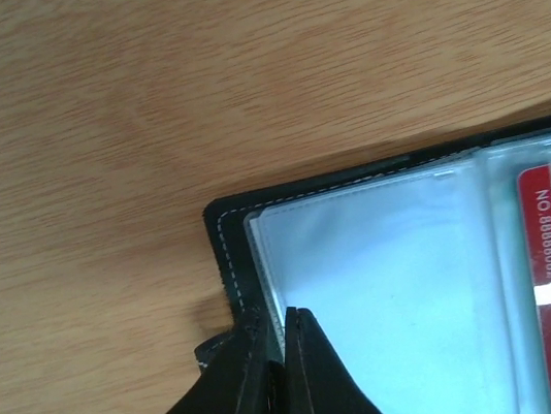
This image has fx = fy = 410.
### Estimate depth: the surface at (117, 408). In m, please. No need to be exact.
0.13 meters.

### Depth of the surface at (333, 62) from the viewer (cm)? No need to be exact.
10 centimeters.

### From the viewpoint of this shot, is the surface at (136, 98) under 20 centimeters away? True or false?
True.

